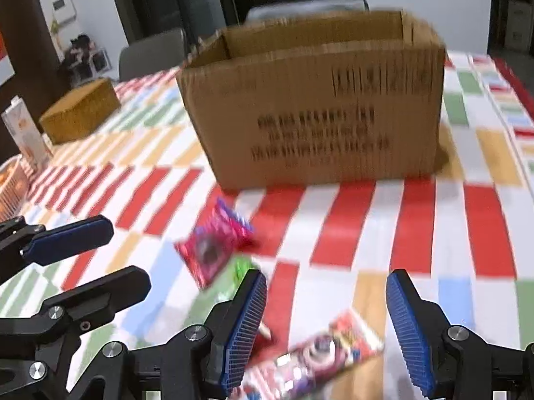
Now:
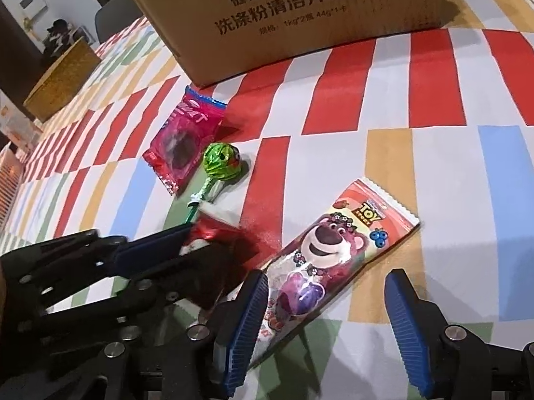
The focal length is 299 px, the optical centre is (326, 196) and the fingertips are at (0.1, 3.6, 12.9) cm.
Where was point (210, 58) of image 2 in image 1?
[239, 173]
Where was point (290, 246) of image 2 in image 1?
[294, 349]
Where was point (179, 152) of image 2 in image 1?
[208, 254]
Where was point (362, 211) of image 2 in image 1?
[347, 333]
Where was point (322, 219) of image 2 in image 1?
[319, 334]
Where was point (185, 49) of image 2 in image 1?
[220, 160]
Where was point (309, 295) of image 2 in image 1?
[304, 382]
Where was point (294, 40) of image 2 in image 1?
[311, 174]
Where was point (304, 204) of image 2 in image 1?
[306, 320]
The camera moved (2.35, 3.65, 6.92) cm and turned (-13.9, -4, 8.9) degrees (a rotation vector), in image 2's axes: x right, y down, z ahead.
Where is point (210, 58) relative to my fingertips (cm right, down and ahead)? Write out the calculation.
In image 1: (239, 173)
Lens distortion: too large to triangulate
Estimated depth ~ 22.6 cm
Right of the camera ~ -10.1 cm
Down from the camera ~ -12.0 cm
Offset = (right, down, depth) - fingertips = (-10.1, -12.0, 22.6) - (0.1, 3.6, 12.9) = (-10.2, -15.6, 9.7) cm
Between the fingers? no
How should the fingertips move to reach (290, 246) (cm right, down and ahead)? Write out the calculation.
In image 1: (294, 349)
Lens distortion: significant, but it mostly cancels in the depth
Corrected for the turn = (294, 349) rotated by (13.9, 4, -8.9) degrees = (333, 267)
Parallax in x = 333 - 290 = 43 px
Pixels from centre = 333 - 326 = 7 px
Depth = (focal length * move right - pixels from centre * move ahead) / parallax = (299 * 2.35 - 7 * 6.92) / 43 = (702.65 - 48.44) / 43 = 654.21 / 43 = 15.2 cm
Right of the camera = (x - centre x) * depth / focal length = (290 - 326) * 15.2 / 299 = -1.8 cm
Down from the camera = (y - centre y) * depth / focal length = (246 - 196) * 15.2 / 299 = 2.5 cm
Offset = (right, down, depth) - fingertips = (-1.8, 2.5, 15.2) - (0.1, 3.6, 12.9) = (-1.9, -1.1, 2.3) cm
Between the fingers? no
